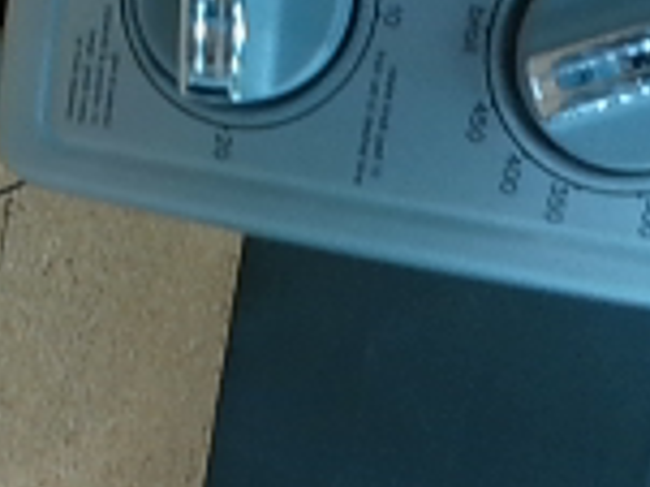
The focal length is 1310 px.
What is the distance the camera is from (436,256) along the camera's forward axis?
21.5 centimetres

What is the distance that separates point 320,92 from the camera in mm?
215

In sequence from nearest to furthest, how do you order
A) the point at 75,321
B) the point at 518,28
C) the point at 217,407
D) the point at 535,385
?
the point at 518,28 → the point at 75,321 → the point at 535,385 → the point at 217,407

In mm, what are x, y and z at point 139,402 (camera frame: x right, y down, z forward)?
(-75, 65, 530)

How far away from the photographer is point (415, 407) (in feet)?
1.955

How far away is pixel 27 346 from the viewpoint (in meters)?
0.421

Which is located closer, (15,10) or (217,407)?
(15,10)

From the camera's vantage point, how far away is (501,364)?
58.0 centimetres

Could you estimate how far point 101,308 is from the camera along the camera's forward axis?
47.2 cm

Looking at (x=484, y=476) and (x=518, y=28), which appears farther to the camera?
(x=484, y=476)

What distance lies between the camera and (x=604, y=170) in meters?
0.210

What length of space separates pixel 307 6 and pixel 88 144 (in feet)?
0.150

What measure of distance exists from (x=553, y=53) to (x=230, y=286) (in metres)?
0.428

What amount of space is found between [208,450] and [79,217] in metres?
0.224

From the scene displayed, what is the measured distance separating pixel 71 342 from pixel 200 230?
0.115 meters

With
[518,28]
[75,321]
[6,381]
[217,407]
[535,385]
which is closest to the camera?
[518,28]

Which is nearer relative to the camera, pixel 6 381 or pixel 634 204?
pixel 634 204

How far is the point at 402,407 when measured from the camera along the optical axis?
59.8 cm

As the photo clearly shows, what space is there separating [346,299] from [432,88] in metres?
0.394

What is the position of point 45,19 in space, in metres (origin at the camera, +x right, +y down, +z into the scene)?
(-0.048, -0.038, 0.222)

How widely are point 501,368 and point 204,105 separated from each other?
38.3 cm

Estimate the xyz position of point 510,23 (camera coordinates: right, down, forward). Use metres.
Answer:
(0.029, -0.034, 0.208)

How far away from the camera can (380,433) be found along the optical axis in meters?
0.603
